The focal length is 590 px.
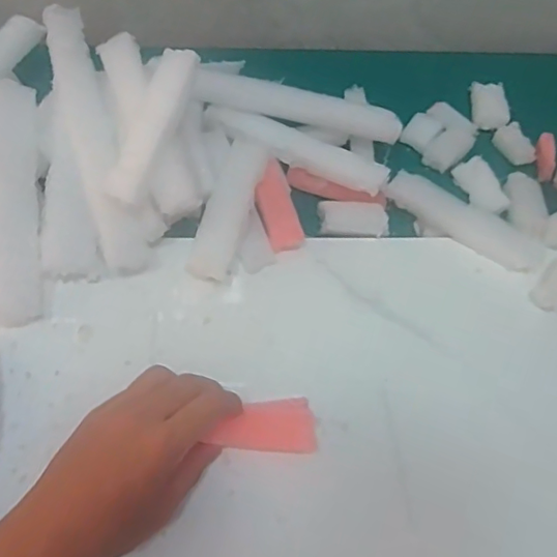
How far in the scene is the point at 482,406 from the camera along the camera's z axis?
45.3cm

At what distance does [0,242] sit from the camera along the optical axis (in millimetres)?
425

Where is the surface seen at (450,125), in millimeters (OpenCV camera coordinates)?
(177, -160, 613)

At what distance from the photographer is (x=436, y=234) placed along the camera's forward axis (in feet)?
1.777

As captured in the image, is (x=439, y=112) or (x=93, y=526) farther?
(x=439, y=112)

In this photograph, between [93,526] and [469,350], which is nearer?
[93,526]

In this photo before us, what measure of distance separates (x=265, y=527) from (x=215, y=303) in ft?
0.532

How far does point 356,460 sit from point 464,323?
144mm

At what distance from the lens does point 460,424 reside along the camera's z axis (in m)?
0.445

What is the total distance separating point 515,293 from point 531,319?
0.027 meters

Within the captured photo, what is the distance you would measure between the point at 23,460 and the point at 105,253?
0.153m

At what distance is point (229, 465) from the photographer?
0.413 meters

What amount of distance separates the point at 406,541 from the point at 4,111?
0.430 m

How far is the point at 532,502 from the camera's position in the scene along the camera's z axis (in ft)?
1.407

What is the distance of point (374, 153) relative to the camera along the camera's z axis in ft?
1.878

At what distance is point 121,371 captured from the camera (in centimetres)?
43.3

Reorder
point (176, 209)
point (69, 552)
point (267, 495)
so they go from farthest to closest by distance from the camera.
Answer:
1. point (176, 209)
2. point (267, 495)
3. point (69, 552)

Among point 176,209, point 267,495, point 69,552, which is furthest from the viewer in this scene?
point 176,209

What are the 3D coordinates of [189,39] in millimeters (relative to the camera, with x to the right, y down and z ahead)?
(-105, -282, 660)

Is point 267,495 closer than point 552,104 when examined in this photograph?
Yes

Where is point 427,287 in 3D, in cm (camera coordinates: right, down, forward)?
(12.1, 0.5, 50.4)

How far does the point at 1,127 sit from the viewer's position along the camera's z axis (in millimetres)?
446

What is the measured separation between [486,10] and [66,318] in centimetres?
59.3
